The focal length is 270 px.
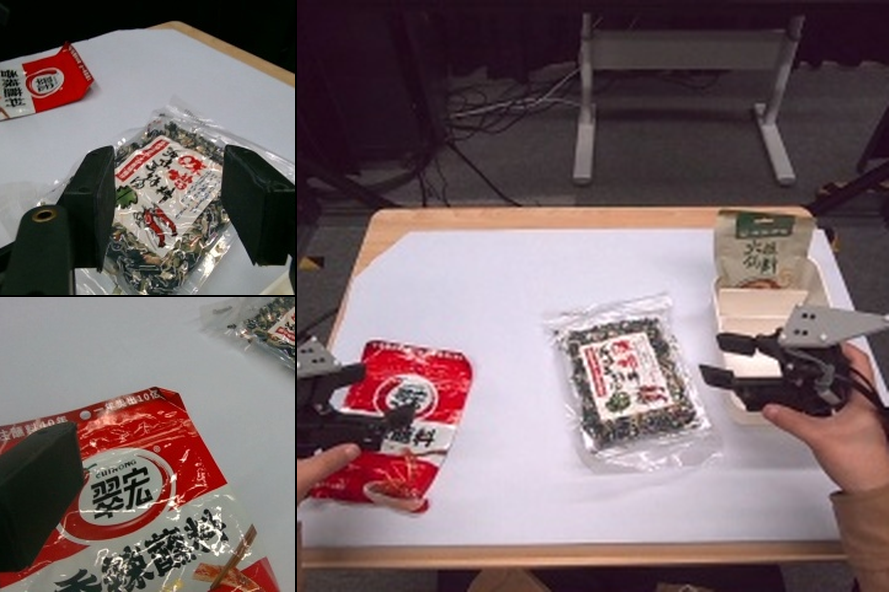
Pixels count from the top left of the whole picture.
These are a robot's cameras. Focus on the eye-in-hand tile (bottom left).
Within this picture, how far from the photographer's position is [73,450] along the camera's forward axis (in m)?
0.090

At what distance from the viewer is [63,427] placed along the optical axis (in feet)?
0.301

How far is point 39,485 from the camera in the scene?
2.94 inches

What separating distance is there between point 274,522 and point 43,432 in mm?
169

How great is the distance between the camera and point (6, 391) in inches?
9.65

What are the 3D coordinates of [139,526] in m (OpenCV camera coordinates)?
(-0.005, 0.055, 0.181)

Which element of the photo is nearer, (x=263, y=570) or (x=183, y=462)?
(x=263, y=570)

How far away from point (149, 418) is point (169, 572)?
0.382ft

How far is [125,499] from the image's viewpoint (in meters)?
0.194

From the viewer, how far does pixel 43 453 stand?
7.7 cm

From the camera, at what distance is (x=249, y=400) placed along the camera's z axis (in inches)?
9.70

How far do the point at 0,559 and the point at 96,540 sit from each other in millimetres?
115

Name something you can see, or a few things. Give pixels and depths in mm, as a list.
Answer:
- bag (140, 505): 191 mm

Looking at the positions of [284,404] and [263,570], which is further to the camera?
[284,404]

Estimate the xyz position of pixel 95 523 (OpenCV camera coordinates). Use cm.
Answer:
(-3.3, 5.2, 18.4)

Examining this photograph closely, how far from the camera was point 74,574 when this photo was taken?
16.5 cm

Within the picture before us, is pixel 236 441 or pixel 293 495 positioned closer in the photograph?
pixel 293 495

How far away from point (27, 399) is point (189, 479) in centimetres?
15.1
